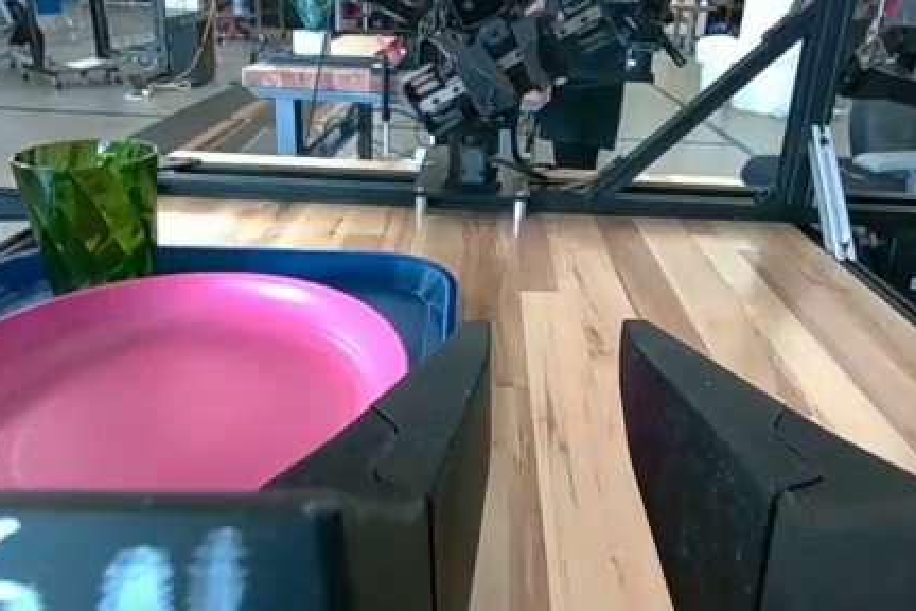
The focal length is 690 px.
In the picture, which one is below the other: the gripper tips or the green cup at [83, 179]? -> the gripper tips
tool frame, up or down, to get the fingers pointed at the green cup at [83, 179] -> down
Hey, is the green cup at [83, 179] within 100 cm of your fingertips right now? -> yep
